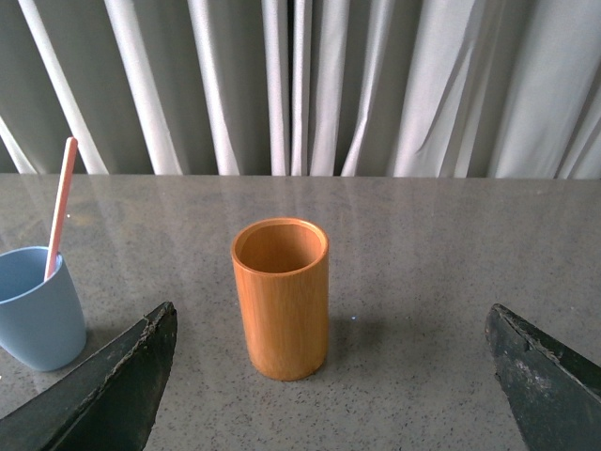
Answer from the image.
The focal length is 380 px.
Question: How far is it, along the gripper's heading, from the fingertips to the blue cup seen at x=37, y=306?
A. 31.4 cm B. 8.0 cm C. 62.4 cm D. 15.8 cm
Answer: D

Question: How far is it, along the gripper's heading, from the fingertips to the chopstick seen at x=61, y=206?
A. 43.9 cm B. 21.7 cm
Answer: B

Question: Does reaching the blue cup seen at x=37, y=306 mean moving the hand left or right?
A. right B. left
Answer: B

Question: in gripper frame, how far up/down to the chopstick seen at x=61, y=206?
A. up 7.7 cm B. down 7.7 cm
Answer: B

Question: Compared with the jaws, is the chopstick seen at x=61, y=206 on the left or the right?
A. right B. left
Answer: B

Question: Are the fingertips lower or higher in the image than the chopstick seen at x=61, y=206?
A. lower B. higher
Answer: A

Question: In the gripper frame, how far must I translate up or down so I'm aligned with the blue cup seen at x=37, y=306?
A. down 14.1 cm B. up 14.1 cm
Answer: A

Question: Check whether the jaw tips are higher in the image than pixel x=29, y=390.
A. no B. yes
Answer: B

